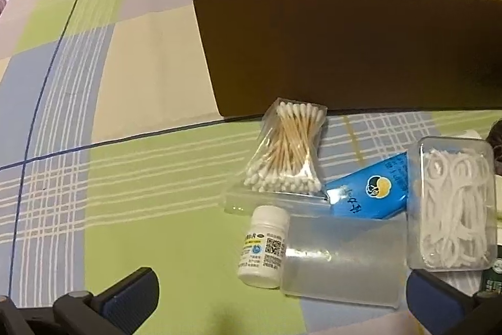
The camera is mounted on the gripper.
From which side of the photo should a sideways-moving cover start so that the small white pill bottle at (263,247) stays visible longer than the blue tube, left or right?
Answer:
right
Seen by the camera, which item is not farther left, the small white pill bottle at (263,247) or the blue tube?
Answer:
the blue tube
